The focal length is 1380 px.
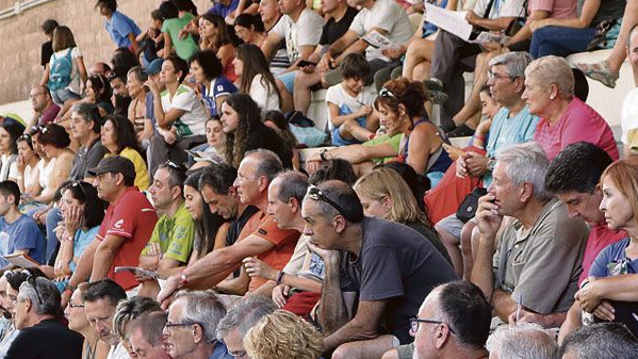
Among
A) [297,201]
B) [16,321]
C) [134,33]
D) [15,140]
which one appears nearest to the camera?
[297,201]

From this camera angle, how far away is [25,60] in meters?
18.7

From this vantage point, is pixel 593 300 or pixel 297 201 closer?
pixel 593 300

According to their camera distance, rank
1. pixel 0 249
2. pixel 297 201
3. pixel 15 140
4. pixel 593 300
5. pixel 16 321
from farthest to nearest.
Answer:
pixel 15 140 → pixel 0 249 → pixel 16 321 → pixel 297 201 → pixel 593 300

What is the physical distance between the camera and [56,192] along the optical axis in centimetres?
927

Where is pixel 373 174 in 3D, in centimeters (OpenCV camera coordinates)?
(20, -2, 522)

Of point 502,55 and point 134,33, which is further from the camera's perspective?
point 134,33

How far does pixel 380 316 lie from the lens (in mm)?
4615

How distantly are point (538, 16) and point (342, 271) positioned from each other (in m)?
2.71

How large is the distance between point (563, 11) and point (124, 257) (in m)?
2.56

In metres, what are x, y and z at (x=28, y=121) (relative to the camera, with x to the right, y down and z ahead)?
(-3.40, -0.68, 15.97)

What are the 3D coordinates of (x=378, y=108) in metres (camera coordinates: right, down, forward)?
(0.28, -0.33, 6.46)

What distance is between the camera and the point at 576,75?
5826 millimetres

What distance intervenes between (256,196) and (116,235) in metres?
1.35

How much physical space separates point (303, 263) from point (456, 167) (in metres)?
0.84

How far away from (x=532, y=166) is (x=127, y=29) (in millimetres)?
8942

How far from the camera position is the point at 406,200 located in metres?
5.04

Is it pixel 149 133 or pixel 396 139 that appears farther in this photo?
pixel 149 133

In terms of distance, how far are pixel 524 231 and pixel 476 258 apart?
0.45 m

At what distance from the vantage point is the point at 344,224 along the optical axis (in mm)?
4721

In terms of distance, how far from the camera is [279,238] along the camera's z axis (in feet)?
18.7

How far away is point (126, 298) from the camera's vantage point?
18.4 ft

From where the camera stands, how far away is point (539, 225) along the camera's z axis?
14.7ft
